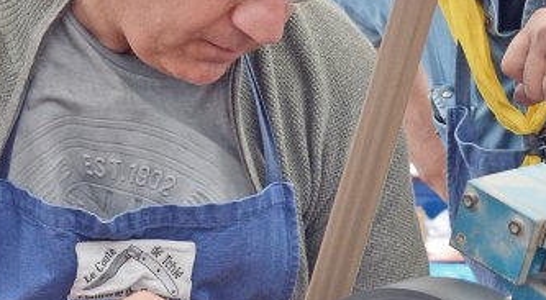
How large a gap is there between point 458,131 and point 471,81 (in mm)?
75

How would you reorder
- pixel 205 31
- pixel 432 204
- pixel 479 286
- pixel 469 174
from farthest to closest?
pixel 432 204 > pixel 469 174 > pixel 205 31 > pixel 479 286

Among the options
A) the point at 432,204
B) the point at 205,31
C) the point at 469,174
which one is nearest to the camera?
the point at 205,31

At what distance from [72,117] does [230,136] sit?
17 cm

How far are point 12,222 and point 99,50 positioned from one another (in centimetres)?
20

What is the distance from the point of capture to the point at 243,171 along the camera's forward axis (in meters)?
1.51

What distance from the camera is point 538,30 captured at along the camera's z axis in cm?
137

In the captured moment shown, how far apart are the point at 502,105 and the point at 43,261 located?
0.70 m

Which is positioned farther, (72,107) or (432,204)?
(432,204)

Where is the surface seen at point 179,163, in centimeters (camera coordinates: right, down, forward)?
(-10, 1, 147)

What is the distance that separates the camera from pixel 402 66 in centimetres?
91

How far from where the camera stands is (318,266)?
100 centimetres

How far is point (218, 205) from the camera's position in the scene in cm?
144

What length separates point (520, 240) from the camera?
0.99 m

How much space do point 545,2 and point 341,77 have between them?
0.37 meters

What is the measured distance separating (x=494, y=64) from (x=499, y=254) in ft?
3.01

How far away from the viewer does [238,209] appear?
1.46 metres

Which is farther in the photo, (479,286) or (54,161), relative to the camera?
(54,161)

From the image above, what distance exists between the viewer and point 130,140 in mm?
1464

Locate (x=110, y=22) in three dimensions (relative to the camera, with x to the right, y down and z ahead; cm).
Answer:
(-17, -13, 147)

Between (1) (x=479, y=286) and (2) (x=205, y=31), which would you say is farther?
(2) (x=205, y=31)

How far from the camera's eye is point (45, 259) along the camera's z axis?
1397 mm

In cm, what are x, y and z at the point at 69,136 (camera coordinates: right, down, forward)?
(-21, -1, 145)
